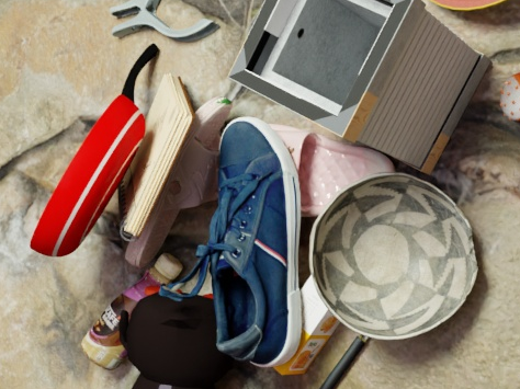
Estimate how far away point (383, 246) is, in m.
1.060
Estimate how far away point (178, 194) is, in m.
1.205
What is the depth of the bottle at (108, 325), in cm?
128.7
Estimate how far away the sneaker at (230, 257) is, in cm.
113.2
